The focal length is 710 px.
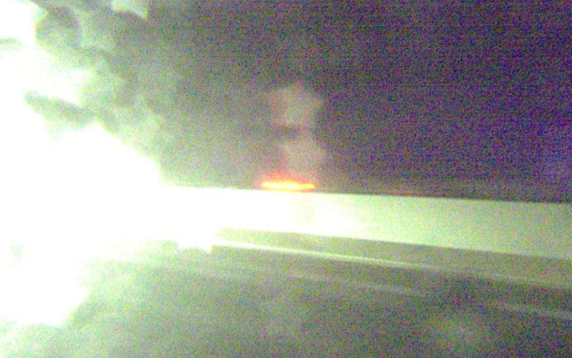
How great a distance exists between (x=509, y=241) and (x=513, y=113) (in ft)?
108

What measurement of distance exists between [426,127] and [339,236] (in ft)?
125

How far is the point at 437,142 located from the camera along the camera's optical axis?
4358cm

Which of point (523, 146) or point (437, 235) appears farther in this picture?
point (523, 146)

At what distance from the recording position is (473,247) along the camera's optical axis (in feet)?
28.1

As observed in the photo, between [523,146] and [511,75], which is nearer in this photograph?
[523,146]

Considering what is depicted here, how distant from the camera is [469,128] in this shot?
40.4m

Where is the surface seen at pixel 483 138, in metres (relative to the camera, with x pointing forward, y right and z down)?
(41.35, 11.78, -2.35)

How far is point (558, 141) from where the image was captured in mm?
31594

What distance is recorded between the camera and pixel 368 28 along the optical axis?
49803 millimetres

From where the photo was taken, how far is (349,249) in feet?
32.4

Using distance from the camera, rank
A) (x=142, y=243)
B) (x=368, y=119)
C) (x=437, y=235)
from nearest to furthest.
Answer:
(x=437, y=235) → (x=142, y=243) → (x=368, y=119)

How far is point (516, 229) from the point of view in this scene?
8164 millimetres

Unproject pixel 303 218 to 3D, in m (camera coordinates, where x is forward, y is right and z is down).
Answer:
(10.70, 0.29, 0.56)

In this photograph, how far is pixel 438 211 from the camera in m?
8.98

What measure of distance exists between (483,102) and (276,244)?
33517mm

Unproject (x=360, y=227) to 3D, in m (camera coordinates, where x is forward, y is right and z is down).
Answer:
(9.82, 1.06, 0.65)

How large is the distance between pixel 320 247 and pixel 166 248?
375 cm

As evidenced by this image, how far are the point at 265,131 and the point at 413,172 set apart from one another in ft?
53.5

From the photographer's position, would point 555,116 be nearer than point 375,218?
No

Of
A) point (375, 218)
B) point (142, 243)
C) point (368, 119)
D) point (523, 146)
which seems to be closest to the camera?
point (375, 218)

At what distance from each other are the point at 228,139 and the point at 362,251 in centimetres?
4981

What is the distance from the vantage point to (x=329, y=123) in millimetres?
48526
